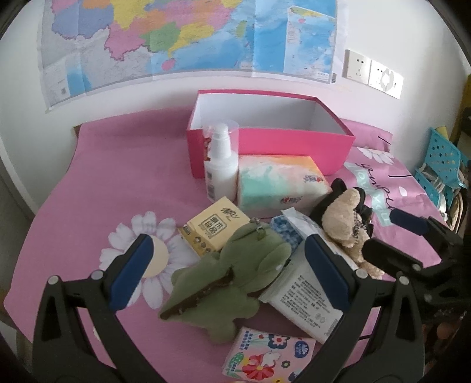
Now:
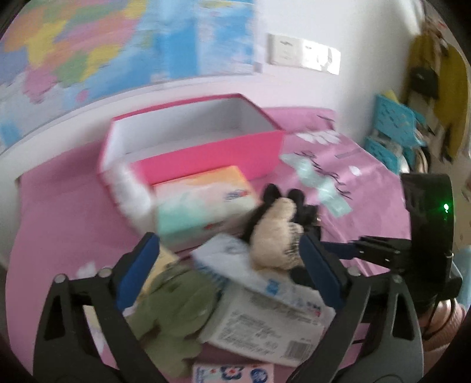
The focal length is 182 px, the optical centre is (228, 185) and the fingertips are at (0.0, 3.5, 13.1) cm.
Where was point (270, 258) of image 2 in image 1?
[339, 233]
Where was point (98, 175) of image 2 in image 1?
[187, 132]
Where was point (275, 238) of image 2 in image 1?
[344, 218]
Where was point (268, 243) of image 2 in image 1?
[339, 219]
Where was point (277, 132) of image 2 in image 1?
[351, 137]
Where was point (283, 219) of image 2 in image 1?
[351, 206]
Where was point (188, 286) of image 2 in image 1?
[273, 239]
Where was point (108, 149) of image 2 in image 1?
[194, 114]
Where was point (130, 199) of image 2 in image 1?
[219, 158]
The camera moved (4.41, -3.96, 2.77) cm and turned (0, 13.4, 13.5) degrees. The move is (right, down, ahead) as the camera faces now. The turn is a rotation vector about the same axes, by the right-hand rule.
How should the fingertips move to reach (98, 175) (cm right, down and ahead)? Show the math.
In image 1: (187, 132)
Lens distortion: large, but it has little effect on this depth
Without the rotation = (187, 132) rotated by (0, -13.4, -13.5) degrees = (126, 144)
Disparity in y = 144 - 175 = -31 px
Pixels from centre = 144 - 185 = -41 px
Depth = (focal length * move down - pixels from centre * move ahead) / disparity = (182 * (-3.96) - (-41) * 2.77) / (-31) = (-720.72 - (-113.57)) / (-31) = -607.15 / (-31) = 19.6 cm
Right of the camera: about -17.3 cm
Down from the camera: about -1.4 cm
From the fingertips = (right, down, depth) - fingertips = (-17.3, -1.4, 19.6) - (0.0, 3.5, 13.1) = (-17.3, -4.9, 6.5) cm
Is that point where the fingertips would close? no
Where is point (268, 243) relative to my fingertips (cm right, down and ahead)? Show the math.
In image 1: (339, 219)
Lens distortion: large, but it has little effect on this depth
Without the rotation = (339, 219) rotated by (0, -13.4, -13.5) degrees = (292, 196)
Disparity in y = 196 - 243 = -47 px
Pixels from centre = 196 - 185 = 11 px
Depth = (focal length * move down - pixels from centre * move ahead) / disparity = (182 * (-3.96) - 11 * 2.77) / (-47) = (-720.72 - 30.47) / (-47) = -751.19 / (-47) = 16.0 cm
Right of the camera: about 3.7 cm
Down from the camera: about 5.4 cm
From the fingertips = (right, down, depth) - fingertips = (3.7, 5.4, 16.0) - (0.0, 3.5, 13.1) = (3.7, 1.9, 2.9) cm
Is that point where the fingertips would close? no
